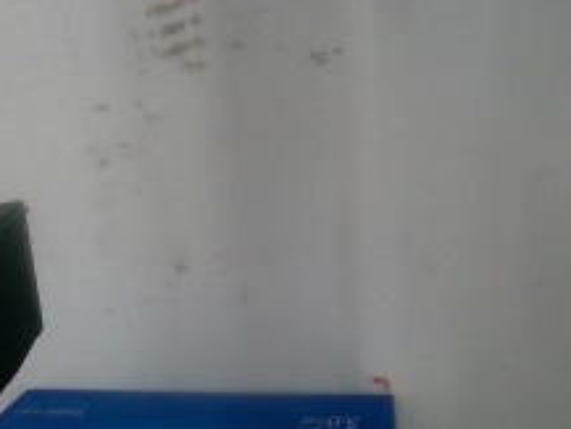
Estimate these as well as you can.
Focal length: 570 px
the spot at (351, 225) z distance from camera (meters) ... 0.31
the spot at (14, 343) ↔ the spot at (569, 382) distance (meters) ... 0.31
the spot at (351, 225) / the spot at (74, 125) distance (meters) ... 0.17
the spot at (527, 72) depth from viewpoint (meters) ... 0.28
